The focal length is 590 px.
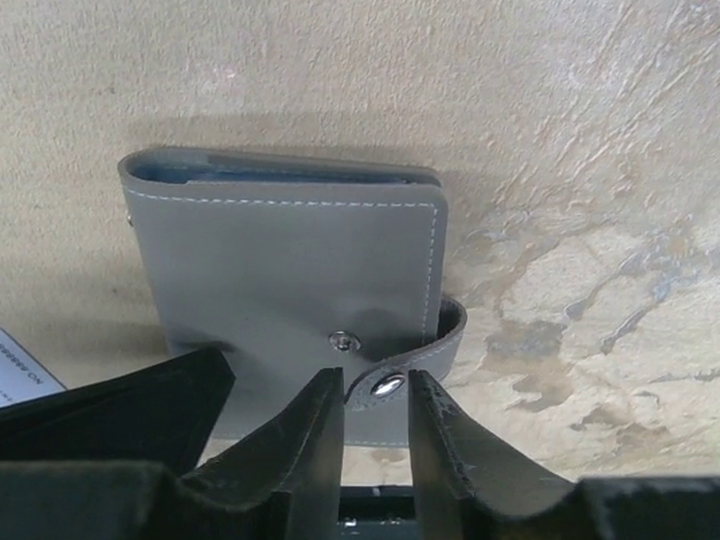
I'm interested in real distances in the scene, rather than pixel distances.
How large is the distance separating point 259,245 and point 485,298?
72 millimetres

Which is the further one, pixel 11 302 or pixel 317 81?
pixel 11 302

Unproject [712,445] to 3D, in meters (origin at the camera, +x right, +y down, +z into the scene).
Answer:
(0.140, 0.070, 0.223)

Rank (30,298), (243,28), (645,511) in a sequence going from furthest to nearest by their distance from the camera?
(30,298), (243,28), (645,511)

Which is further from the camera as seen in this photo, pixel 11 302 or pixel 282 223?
pixel 11 302

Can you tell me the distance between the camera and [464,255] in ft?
0.539

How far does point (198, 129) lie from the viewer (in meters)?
0.141

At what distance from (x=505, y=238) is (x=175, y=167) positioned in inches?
3.43

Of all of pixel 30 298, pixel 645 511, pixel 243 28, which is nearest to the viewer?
pixel 645 511

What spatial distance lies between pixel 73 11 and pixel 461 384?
0.153m

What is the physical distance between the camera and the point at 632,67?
12.9cm

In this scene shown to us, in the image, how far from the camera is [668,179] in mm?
147

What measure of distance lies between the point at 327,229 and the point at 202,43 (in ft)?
0.158

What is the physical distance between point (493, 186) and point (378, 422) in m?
0.082

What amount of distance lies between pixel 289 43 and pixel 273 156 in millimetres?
27

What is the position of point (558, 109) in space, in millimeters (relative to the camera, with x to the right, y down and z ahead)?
(47, -38, 136)

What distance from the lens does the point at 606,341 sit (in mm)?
186

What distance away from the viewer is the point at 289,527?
62 mm

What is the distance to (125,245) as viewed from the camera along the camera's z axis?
0.536ft

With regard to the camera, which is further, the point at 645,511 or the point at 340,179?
the point at 340,179

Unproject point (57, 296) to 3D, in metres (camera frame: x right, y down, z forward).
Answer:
(-0.090, 0.008, 0.176)

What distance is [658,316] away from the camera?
6.99 inches

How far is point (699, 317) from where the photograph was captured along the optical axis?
17.8 cm
